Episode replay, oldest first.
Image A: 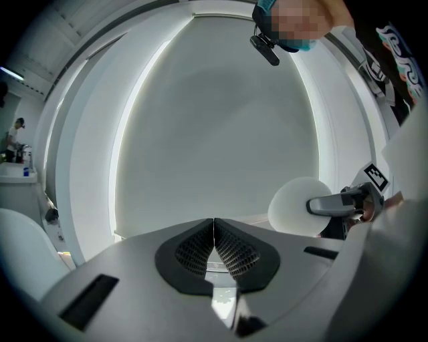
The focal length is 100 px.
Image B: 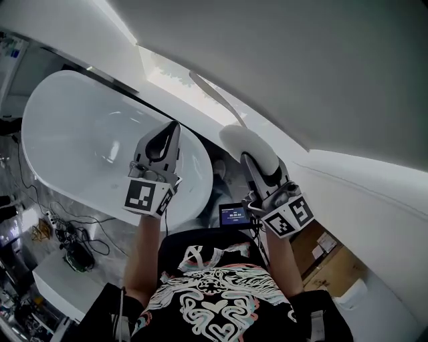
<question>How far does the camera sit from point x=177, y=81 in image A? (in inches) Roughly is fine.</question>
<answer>13 inches</answer>
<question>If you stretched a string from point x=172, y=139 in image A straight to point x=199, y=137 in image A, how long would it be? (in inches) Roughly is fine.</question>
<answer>3 inches</answer>
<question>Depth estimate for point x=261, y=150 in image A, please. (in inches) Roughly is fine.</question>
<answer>12 inches</answer>
